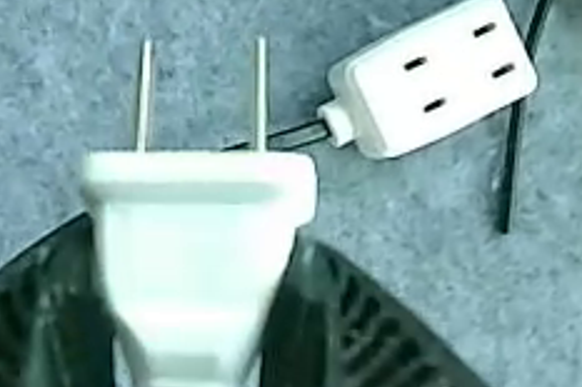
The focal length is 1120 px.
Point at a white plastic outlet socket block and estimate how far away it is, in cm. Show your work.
Position in the image: (430, 78)
Opposite edges: (327, 131), (517, 36)
Span in the image = √((517 − 327)² + (131 − 36)²) = 212 px
Physical span ≈ 5.6 cm
Distance from the camera = focal length × physical span ÷ span in the image = 1120 × 5.6 ÷ 212 = 29.6 cm
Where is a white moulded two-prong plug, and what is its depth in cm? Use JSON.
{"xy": [196, 198], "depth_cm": 12.1}
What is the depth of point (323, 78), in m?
0.30
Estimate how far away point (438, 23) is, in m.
0.29
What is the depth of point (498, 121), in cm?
31.4
